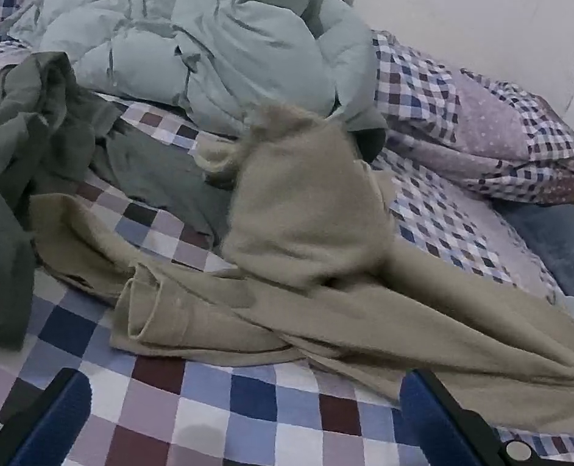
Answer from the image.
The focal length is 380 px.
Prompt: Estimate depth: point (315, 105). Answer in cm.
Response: 42.9 cm, roughly.

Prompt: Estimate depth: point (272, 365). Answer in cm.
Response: 19.8 cm, roughly.

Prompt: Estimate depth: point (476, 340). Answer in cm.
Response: 21.1 cm, roughly.

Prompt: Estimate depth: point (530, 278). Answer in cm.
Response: 63.3 cm, roughly.

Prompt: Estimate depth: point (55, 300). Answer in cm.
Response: 16.4 cm, roughly.

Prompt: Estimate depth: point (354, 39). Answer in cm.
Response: 47.3 cm, roughly.

